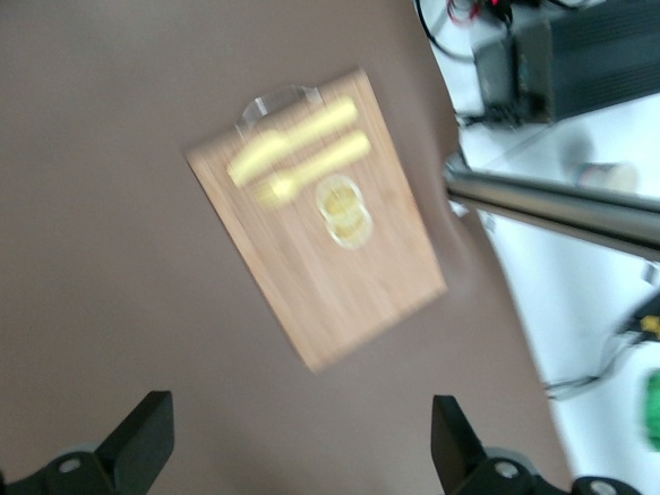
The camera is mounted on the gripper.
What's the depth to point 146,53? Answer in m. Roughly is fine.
0.47 m
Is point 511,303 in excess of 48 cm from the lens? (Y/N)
Y
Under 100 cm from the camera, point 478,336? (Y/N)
Y
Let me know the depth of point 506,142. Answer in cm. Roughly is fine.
64 cm
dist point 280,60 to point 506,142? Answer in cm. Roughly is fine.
35 cm
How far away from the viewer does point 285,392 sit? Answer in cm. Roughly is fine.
62 cm
